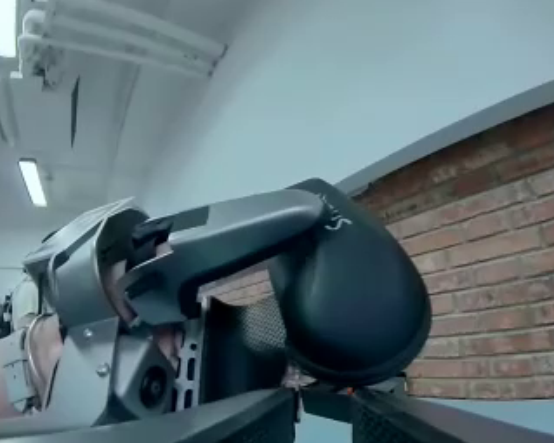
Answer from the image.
Question: Checking: how far is the case @ (351, 284) from my camera right now, in cm?
Answer: Along the camera's viewing axis, the case @ (351, 284) is 10.3 cm out.

Question: Checking: how far is the spot at pixel (106, 363) from my camera right now, in cm?
Answer: Along the camera's viewing axis, the spot at pixel (106, 363) is 8.8 cm out.

Question: Checking: how far is the spot at pixel (257, 70) from my camera right now, in cm?
Answer: Along the camera's viewing axis, the spot at pixel (257, 70) is 131.8 cm out.

Question: Checking: how far is the spot at pixel (400, 438) from my camera right now, in cm?
Answer: Along the camera's viewing axis, the spot at pixel (400, 438) is 5.9 cm out.

Question: Checking: how far is the spot at pixel (134, 146) from my camera right now, in cm?
Answer: Along the camera's viewing axis, the spot at pixel (134, 146) is 317.1 cm out.

Question: Checking: how far is the spot at pixel (353, 146) from my camera right now, in cm?
Answer: Along the camera's viewing axis, the spot at pixel (353, 146) is 74.6 cm out.

Question: The spot at pixel (193, 164) or the spot at pixel (353, 25): which one is nearer the camera?
Answer: In the comparison between the spot at pixel (193, 164) and the spot at pixel (353, 25), the closer to the camera is the spot at pixel (353, 25).

Question: The spot at pixel (193, 164) to the case @ (351, 284), how far, in cm?
Answer: The real-world distance between the spot at pixel (193, 164) and the case @ (351, 284) is approximately 198.3 cm.

